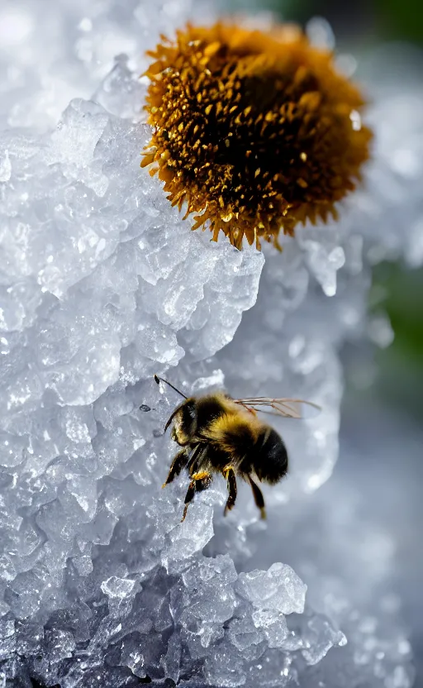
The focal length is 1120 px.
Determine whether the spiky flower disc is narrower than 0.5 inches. No.
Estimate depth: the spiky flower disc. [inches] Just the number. 4.7
